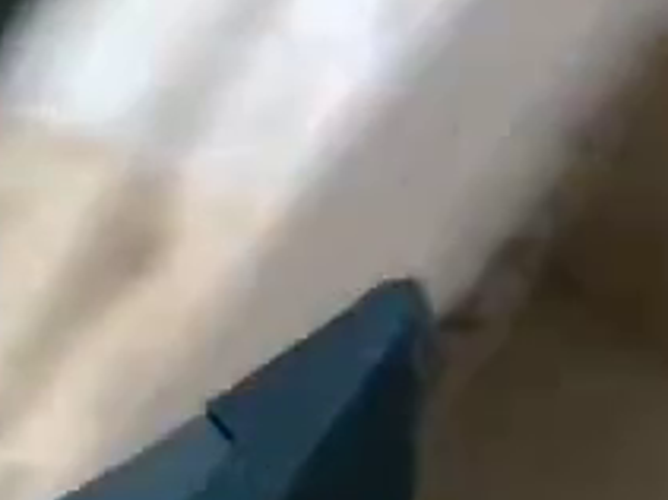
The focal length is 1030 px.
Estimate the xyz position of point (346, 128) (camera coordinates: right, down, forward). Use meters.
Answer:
(0.008, -0.065, 0.543)

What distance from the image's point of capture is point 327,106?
0.549 meters

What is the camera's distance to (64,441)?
519mm

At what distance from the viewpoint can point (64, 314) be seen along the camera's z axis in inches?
21.21

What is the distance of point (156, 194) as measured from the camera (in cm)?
55.1

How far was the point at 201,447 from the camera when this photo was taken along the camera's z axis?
0.238 ft

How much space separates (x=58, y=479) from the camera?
513mm

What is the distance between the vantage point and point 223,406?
7.9 cm

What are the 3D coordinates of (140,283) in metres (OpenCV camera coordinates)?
(-0.092, 0.015, 0.537)

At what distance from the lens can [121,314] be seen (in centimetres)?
53.4

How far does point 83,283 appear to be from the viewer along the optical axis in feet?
1.777

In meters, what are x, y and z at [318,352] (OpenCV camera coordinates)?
(-0.001, 0.008, 0.088)
